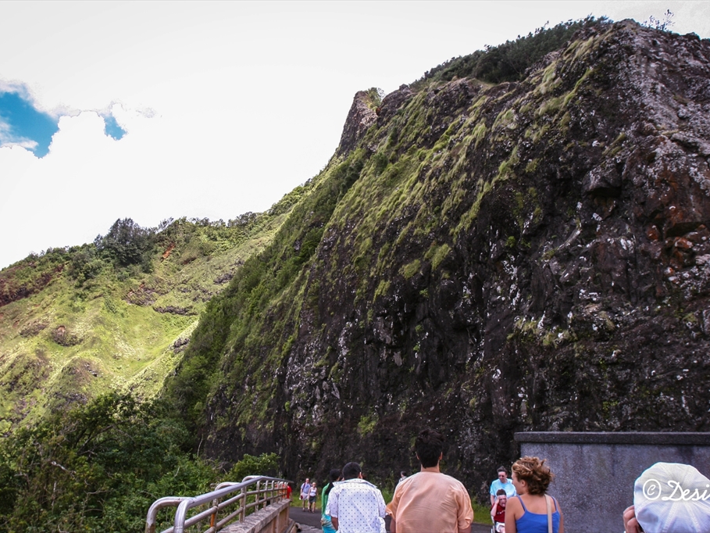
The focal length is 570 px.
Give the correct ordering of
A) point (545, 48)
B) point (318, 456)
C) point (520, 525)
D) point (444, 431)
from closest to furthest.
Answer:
point (520, 525) < point (444, 431) < point (318, 456) < point (545, 48)

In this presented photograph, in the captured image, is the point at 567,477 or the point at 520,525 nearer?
the point at 520,525

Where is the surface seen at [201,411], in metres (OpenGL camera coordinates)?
(-10.02, -9.43, -36.95)

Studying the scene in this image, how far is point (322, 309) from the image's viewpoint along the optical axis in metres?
27.1

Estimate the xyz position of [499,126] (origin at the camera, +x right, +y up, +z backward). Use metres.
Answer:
(4.75, 4.61, -18.82)

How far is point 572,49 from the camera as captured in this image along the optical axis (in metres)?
18.5

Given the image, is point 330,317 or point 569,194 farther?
point 330,317

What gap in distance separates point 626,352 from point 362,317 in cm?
1234

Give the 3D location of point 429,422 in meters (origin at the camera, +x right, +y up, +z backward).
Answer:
(2.18, -4.55, -16.66)

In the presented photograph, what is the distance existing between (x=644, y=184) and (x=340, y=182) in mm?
31405

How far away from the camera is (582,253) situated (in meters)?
13.2

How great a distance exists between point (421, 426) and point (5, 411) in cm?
6203

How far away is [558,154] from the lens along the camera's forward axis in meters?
15.2

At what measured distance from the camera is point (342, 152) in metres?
60.8

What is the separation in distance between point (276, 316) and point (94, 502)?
20877mm

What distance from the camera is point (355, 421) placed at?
2046 cm

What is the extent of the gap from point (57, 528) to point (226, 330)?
3424 centimetres

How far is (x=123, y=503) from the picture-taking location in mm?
12839

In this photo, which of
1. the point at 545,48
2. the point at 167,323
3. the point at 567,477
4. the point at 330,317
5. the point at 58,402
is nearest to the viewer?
the point at 567,477

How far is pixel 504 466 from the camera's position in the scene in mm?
13302

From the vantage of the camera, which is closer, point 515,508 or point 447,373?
point 515,508

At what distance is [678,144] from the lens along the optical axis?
12801 mm

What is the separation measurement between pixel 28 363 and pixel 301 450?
56559 mm
